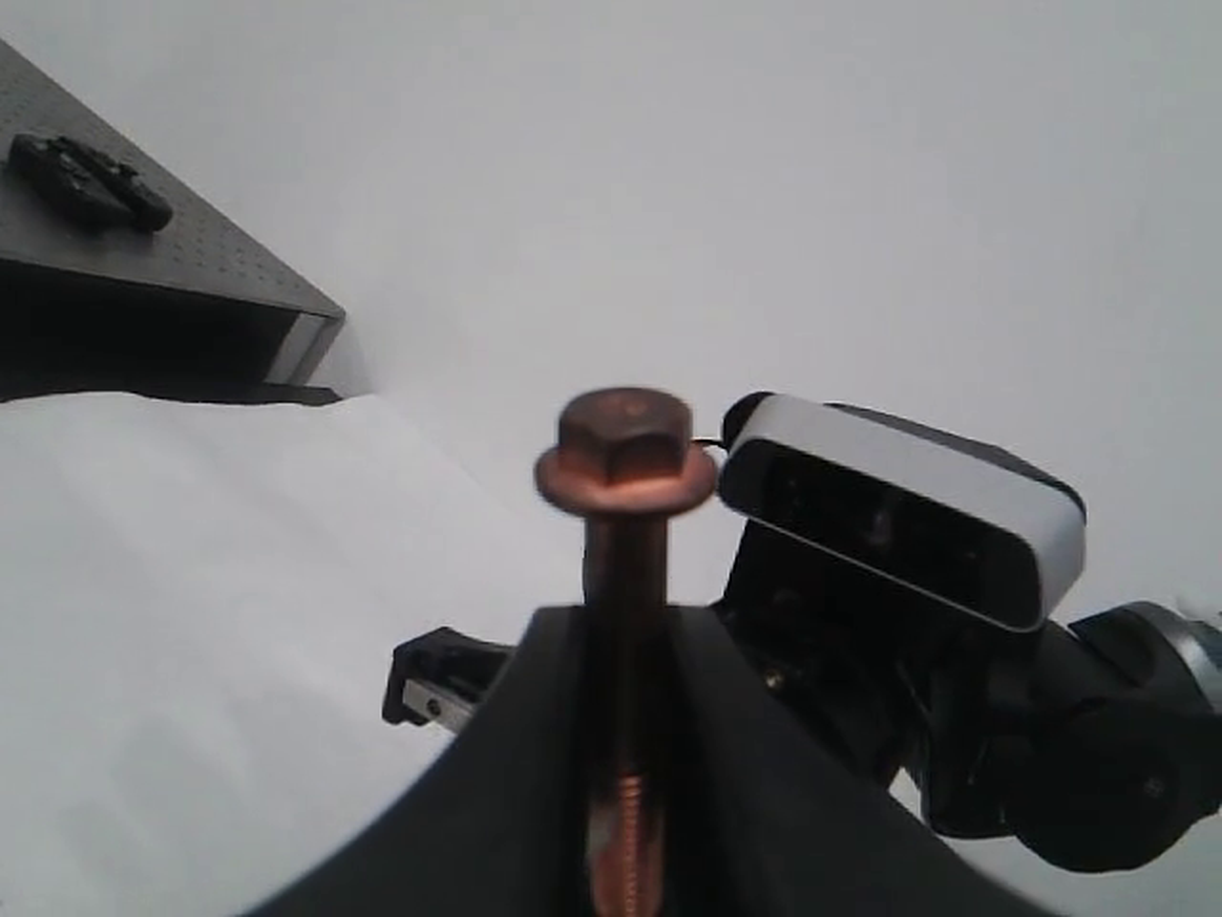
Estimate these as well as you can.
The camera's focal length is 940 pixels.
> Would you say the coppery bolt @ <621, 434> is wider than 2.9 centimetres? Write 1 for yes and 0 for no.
0
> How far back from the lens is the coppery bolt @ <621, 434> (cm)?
9.5 centimetres
